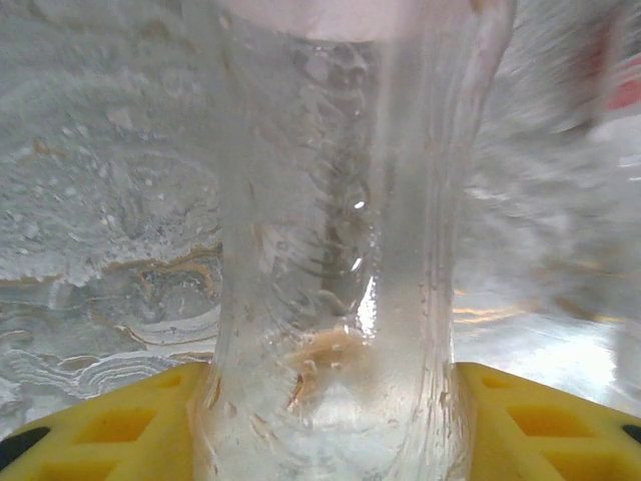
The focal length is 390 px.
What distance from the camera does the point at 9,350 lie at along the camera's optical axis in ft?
0.522

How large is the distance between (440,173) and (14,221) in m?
0.165

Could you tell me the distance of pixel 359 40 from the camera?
0.138 meters

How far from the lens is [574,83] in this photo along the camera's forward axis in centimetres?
13.5

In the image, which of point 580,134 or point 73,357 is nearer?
point 580,134

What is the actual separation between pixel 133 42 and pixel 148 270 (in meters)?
0.085

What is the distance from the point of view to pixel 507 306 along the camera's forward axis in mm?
145

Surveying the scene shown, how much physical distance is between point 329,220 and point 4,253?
0.130 meters

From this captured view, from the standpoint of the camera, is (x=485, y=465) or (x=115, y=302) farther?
(x=115, y=302)

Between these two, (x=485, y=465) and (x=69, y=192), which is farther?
(x=69, y=192)

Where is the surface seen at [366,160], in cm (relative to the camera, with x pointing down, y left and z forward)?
(-2.8, -1.4, 13.9)

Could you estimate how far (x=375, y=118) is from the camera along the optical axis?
139mm

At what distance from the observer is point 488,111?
0.453ft

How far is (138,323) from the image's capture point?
154 mm

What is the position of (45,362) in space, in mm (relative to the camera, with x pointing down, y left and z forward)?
(49, 114, 159)

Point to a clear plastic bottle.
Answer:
(341,281)

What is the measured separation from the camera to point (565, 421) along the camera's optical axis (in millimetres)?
68
